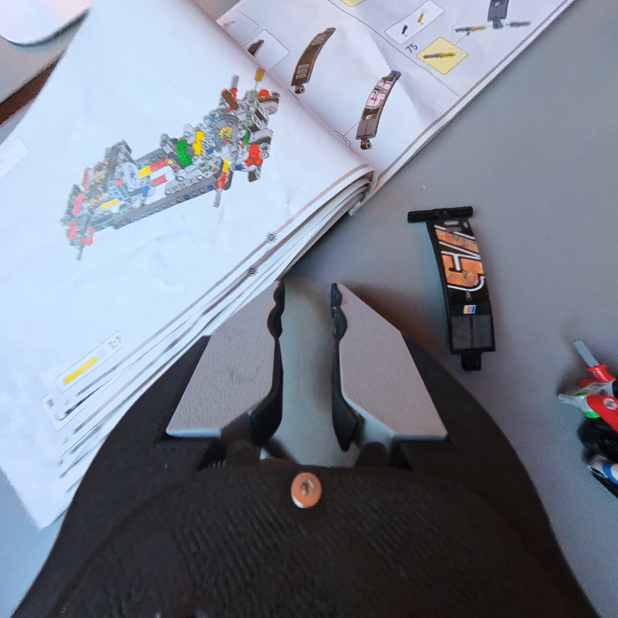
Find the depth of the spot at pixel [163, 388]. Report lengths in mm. ~74 mm
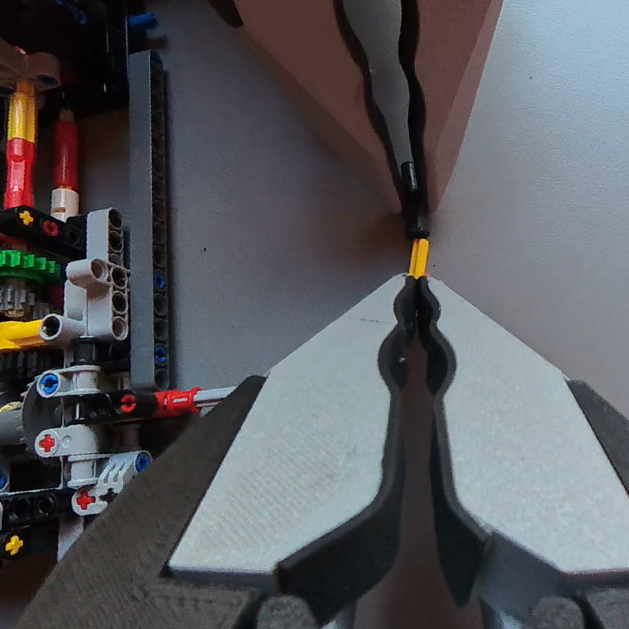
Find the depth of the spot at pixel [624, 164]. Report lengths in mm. ~137 mm
